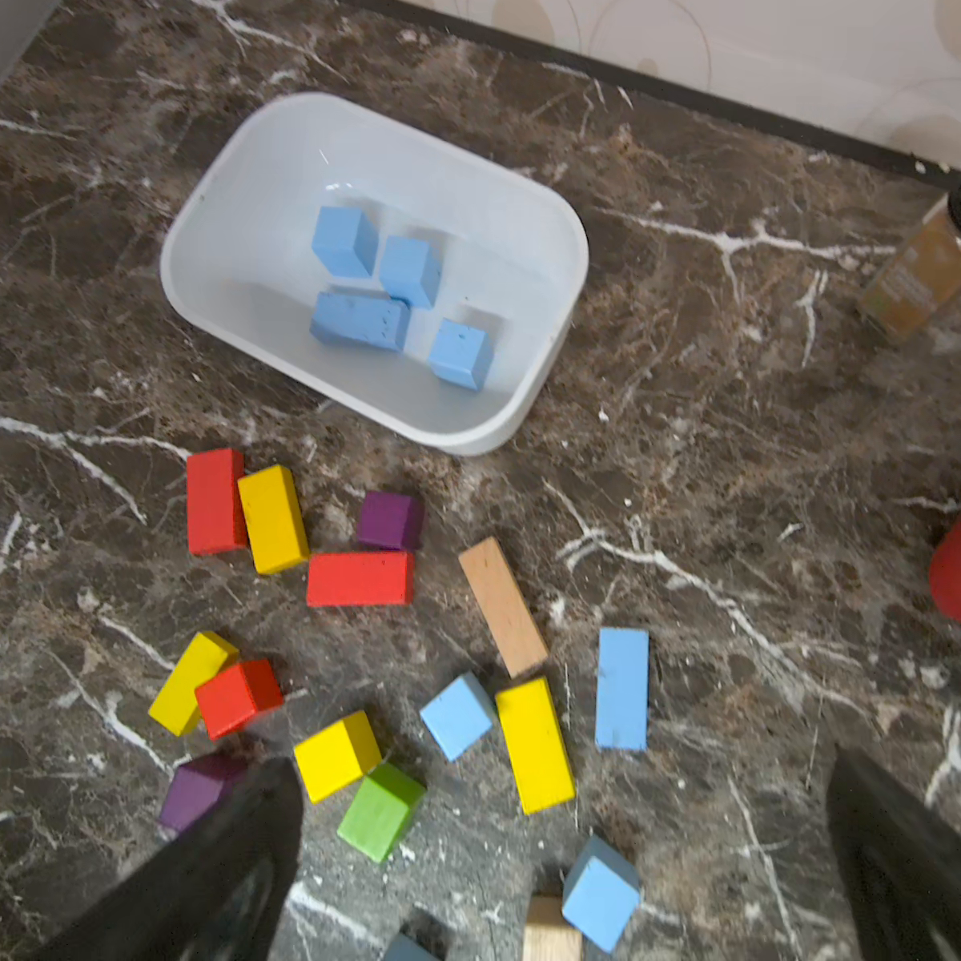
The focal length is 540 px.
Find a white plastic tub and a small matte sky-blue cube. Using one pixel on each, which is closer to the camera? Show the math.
White plastic tub: pixel (317, 151), depth ≈ 38.9 cm
Small matte sky-blue cube: pixel (461, 715), depth ≈ 29.4 cm
Comparison: 29.4 < 38.9
Answer: small matte sky-blue cube
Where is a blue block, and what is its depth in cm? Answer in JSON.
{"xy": [605, 878], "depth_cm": 27.4}
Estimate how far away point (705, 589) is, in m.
0.333
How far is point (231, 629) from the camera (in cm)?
33.9
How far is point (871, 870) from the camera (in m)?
0.082
